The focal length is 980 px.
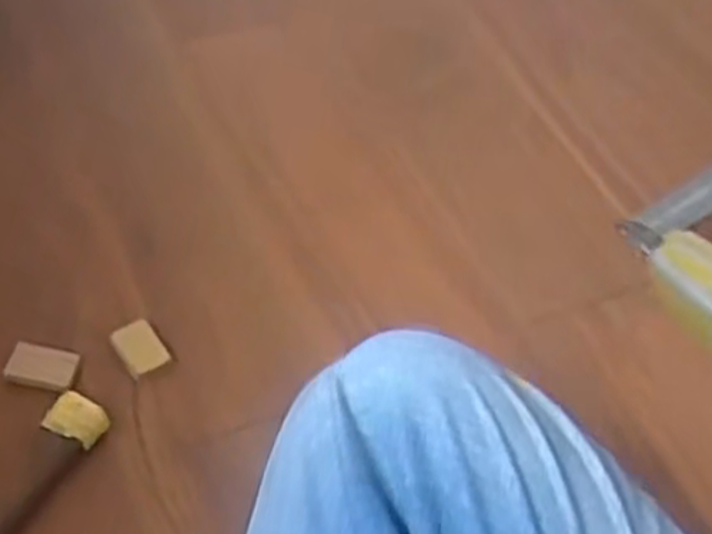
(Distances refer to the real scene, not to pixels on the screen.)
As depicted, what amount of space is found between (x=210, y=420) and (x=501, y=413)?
30.2cm

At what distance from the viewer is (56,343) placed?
29.46 inches

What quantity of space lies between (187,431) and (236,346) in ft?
0.273

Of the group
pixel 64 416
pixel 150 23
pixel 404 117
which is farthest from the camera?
pixel 404 117

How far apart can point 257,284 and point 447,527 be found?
0.387 m

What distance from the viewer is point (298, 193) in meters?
0.879

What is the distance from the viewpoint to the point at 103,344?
75.6cm

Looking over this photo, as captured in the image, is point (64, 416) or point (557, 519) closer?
point (557, 519)

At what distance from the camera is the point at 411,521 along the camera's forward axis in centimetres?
46.2

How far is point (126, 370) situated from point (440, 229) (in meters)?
0.299

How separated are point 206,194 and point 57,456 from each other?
9.89 inches

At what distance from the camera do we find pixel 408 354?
502mm

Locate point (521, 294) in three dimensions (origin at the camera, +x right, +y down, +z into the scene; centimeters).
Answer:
(14.4, 2.4, 85.5)

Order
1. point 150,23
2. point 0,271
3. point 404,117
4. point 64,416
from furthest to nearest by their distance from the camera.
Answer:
point 404,117, point 150,23, point 0,271, point 64,416

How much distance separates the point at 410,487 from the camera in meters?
0.466

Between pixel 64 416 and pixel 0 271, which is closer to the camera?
pixel 64 416

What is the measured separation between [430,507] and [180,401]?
318mm

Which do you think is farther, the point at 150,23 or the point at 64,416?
the point at 150,23

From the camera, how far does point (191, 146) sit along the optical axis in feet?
2.733

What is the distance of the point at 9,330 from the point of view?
73.8 cm

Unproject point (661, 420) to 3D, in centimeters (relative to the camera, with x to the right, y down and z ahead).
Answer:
(23.9, 12.0, 76.6)

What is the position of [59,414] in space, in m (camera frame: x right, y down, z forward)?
(-0.209, 0.104, 0.694)

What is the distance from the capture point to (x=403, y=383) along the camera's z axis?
0.480 metres
